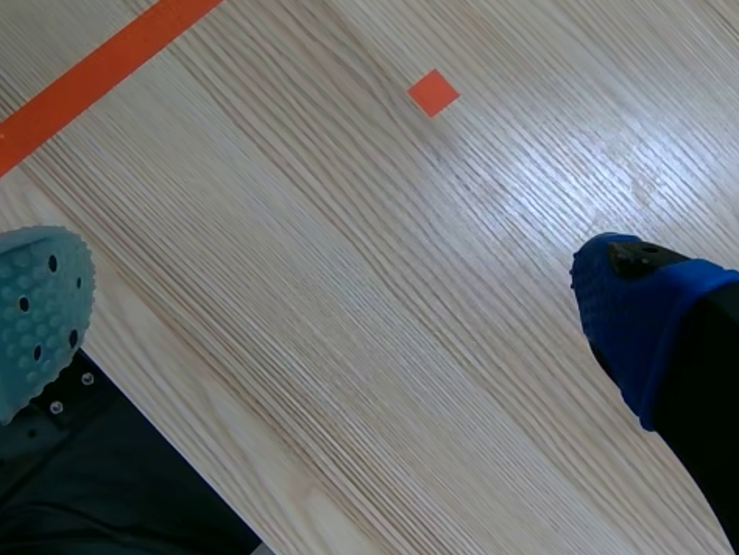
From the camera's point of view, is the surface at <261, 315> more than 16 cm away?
yep
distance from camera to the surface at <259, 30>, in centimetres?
30.3 cm
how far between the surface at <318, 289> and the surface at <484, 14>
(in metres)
0.171 m
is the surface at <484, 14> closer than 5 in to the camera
nope
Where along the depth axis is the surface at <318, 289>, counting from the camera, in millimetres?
299 mm
